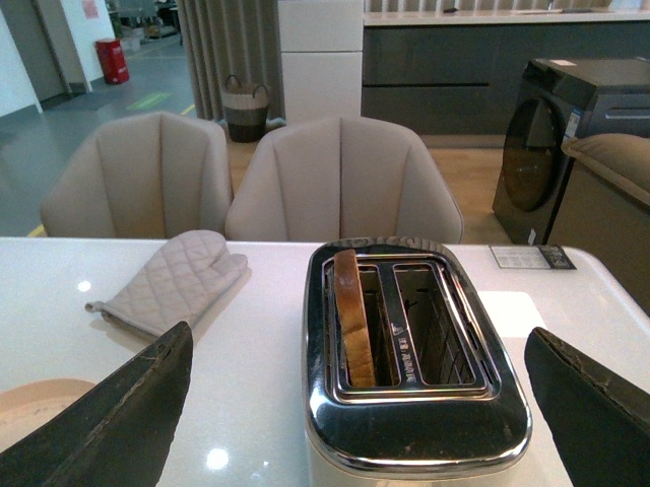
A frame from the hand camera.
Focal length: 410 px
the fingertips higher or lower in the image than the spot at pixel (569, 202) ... lower
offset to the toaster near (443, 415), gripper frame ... 6.7 cm right, 15.2 cm down, 9.3 cm forward
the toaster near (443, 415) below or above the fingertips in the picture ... below
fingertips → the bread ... 20.3 cm
